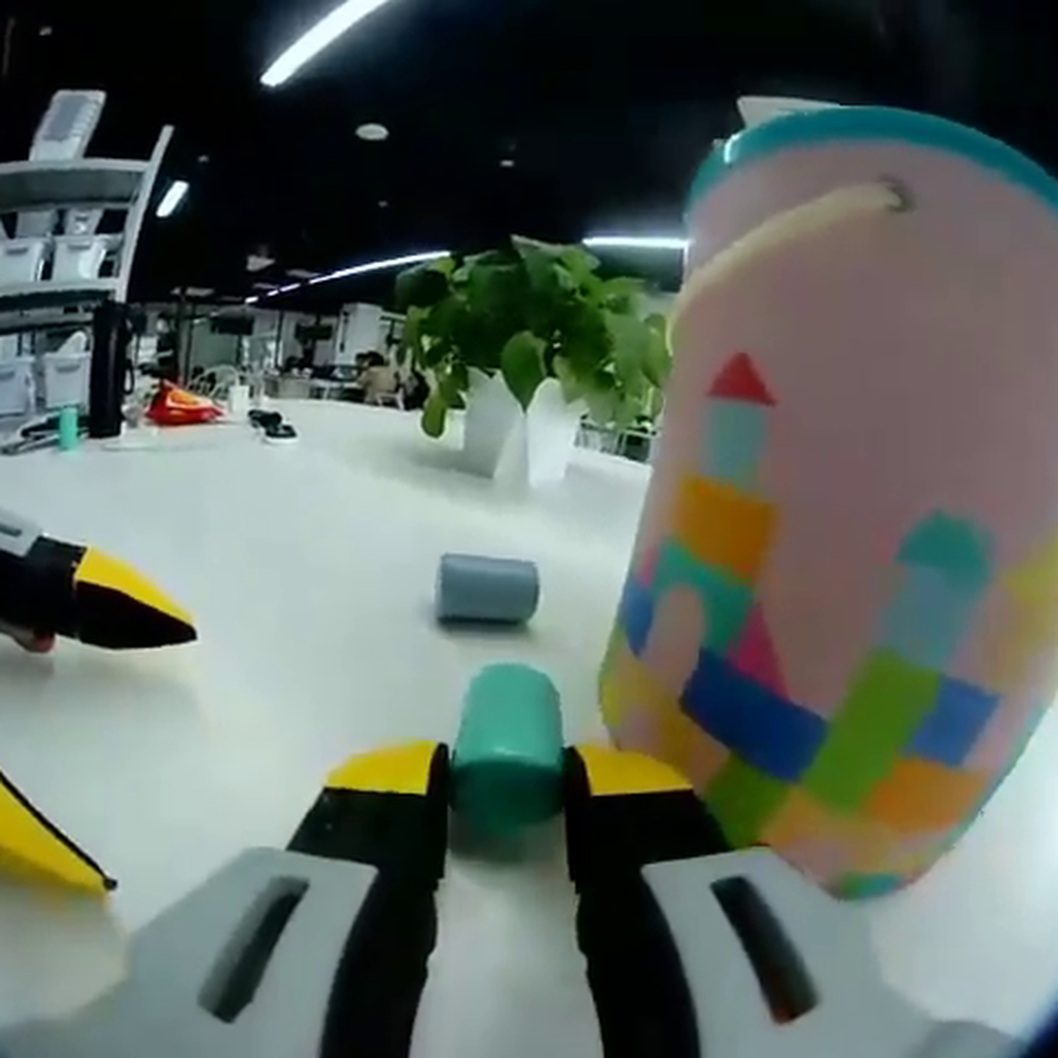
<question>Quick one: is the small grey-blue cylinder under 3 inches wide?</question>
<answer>yes</answer>
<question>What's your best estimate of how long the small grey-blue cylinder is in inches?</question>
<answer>It measures roughly 1.8 inches.</answer>
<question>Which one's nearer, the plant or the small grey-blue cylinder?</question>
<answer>Should be the small grey-blue cylinder.</answer>
